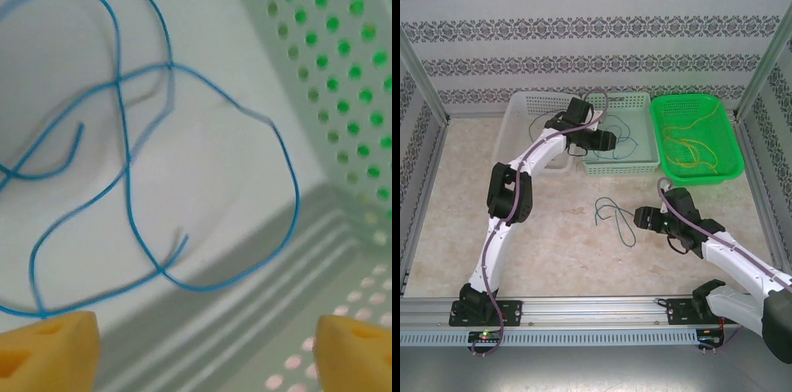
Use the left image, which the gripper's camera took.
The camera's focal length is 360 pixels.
Should you shift left or right to be lined up with the pale green basket at [348, 114]?
[1] left
[2] right
=> [2] right
At what distance from the camera does the pale green basket at [348, 114] appear?
[1] 21.6cm
[2] 12.0cm
=> [1] 21.6cm
The pale green basket at [348, 114] relative to the end effector axis, up/down, as seen from the wrist camera?
[1] down 2.3cm
[2] up 2.3cm
=> [2] up 2.3cm
